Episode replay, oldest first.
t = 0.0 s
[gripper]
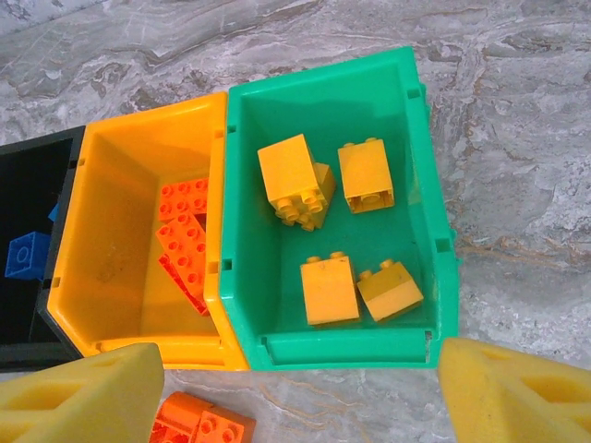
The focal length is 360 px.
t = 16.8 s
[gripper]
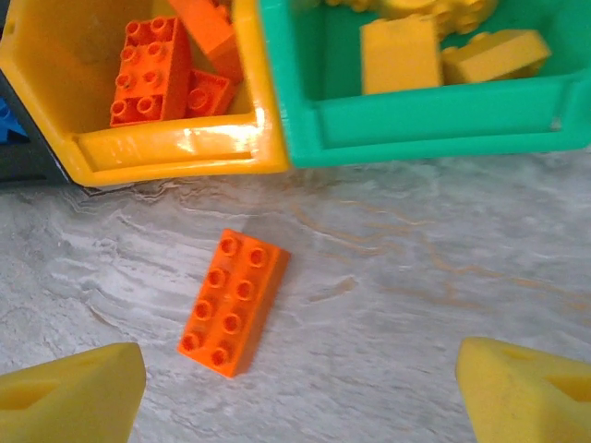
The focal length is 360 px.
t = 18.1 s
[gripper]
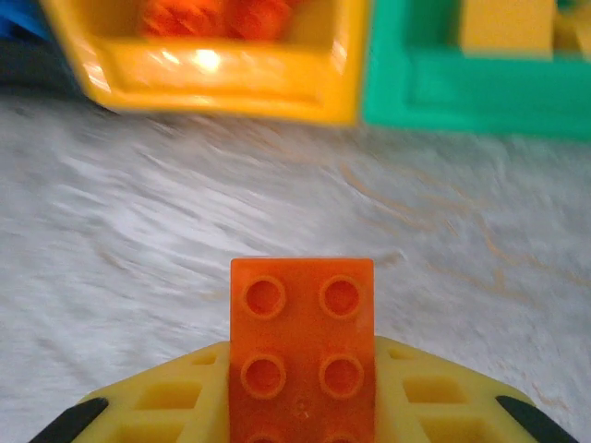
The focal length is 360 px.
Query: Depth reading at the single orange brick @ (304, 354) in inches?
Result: 2.9
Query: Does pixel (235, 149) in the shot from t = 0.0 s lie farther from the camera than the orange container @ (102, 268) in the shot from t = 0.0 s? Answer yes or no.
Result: No.
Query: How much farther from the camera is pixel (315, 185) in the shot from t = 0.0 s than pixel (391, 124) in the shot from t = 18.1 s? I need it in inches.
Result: 2.9
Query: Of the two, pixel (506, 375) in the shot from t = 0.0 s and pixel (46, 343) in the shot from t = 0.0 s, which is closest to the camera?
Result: pixel (506, 375) in the shot from t = 0.0 s
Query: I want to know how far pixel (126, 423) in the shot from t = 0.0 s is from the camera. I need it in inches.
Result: 3.0
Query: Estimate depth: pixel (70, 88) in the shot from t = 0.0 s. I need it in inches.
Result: 16.9
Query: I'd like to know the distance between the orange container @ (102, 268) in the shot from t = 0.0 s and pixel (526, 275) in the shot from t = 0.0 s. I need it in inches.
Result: 11.3
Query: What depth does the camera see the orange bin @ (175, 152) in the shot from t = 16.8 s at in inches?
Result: 6.8
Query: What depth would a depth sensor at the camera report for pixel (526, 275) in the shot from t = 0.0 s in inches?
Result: 8.9
